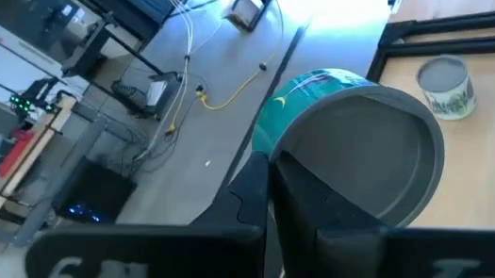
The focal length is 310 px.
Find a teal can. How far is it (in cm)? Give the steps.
Pixel: (356, 130)
Edge pixels: (275, 93), (439, 180)
Apparent size = sqrt((439 - 275)^2 + (180 - 93)^2) = 186 px
Real size ≈ 7.2 cm
Distance from the camera = focal length * real size / apparent size = 310 * 7.2 / 186 = 12.0 cm
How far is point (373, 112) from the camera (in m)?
0.12
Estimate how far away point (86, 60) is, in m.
2.83
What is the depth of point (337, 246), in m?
0.05
